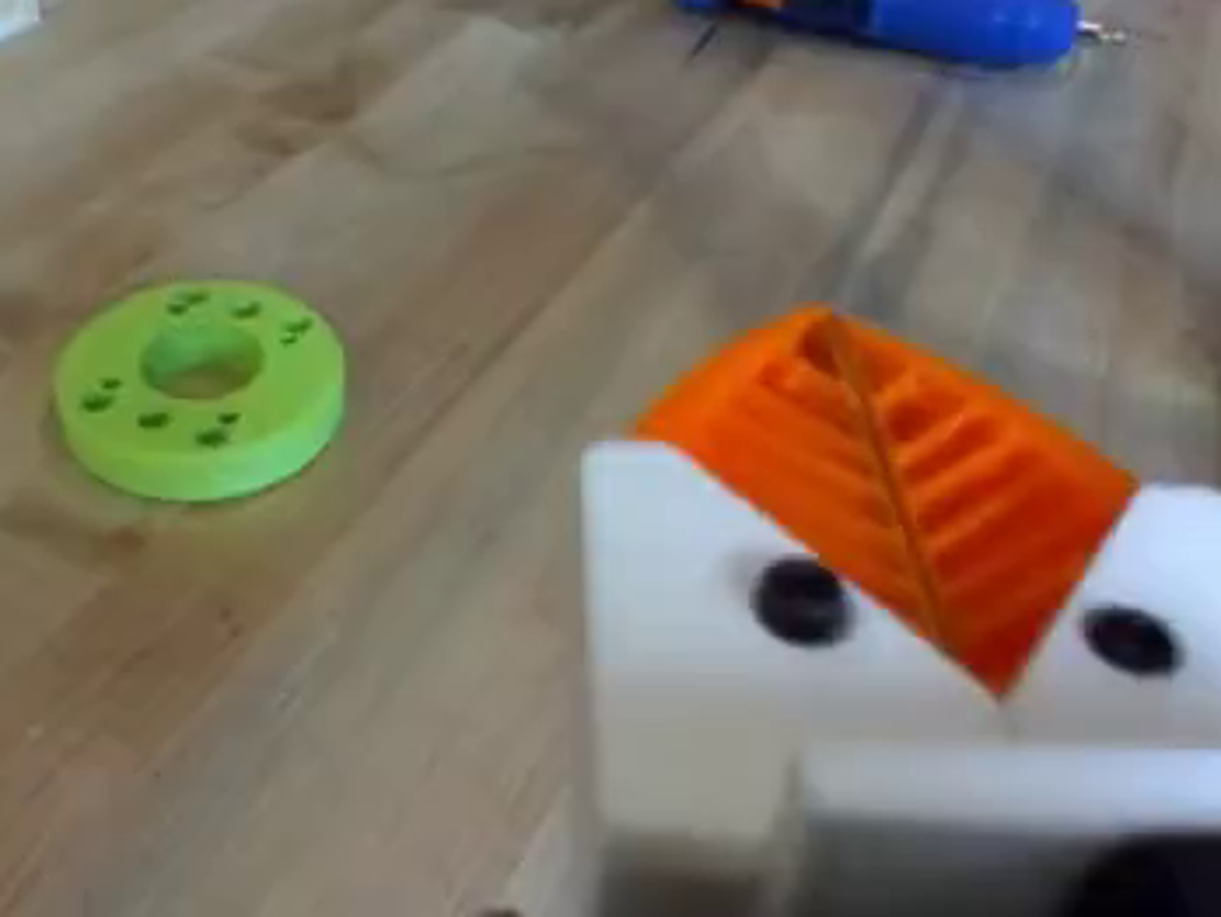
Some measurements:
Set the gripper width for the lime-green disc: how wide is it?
Just about 0.088 m.
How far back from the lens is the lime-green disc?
The lime-green disc sits about 0.424 m away.
